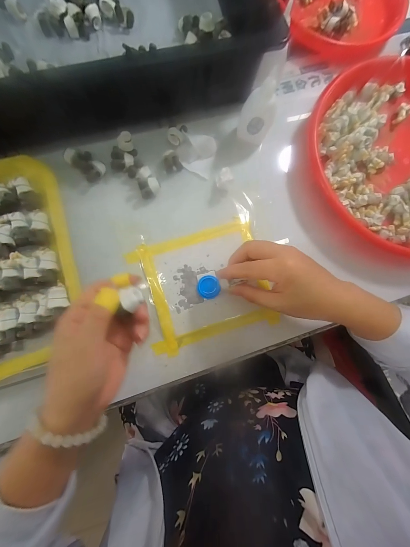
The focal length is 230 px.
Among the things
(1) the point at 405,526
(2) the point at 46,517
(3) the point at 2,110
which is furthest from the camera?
(3) the point at 2,110

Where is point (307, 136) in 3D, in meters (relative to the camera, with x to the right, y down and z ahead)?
(0.137, -0.184, 0.305)

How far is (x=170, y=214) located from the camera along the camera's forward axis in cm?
31.0

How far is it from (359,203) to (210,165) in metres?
0.211

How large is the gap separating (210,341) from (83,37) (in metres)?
0.462

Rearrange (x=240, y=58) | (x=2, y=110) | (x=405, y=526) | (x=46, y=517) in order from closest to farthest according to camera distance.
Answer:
(x=405, y=526) < (x=46, y=517) < (x=2, y=110) < (x=240, y=58)

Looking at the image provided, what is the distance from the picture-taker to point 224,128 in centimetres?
32.2

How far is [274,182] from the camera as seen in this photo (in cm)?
32.3

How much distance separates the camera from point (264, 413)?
10.28 inches

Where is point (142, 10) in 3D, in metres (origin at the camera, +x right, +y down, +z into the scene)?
(-0.091, -0.382, 0.330)

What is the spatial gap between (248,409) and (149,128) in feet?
1.296

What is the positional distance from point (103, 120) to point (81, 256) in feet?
0.633

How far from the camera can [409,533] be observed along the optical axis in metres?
0.140

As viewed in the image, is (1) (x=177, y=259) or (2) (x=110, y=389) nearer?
(2) (x=110, y=389)

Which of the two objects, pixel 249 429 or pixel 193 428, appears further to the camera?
pixel 193 428

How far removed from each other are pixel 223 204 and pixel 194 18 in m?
0.266

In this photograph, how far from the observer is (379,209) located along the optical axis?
0.322 m

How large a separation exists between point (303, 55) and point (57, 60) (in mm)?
362

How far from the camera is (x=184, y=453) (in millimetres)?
244

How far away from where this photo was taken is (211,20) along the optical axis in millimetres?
319

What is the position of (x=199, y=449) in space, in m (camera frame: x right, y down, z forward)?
(-0.005, 0.184, 0.238)

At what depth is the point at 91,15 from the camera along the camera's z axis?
12.32 inches

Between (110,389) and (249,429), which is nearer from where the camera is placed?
(110,389)
